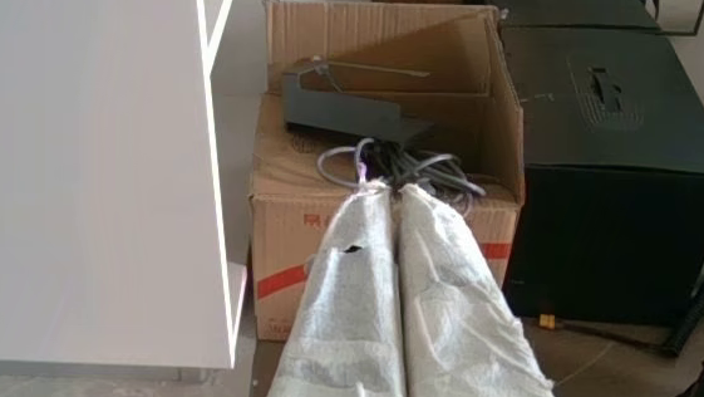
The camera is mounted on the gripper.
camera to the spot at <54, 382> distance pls Approx. 99.2 cm
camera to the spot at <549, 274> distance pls Approx. 106.1 cm
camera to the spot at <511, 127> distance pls Approx. 95.7 cm
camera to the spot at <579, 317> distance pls Approx. 110.6 cm
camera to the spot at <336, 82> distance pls Approx. 110.9 cm
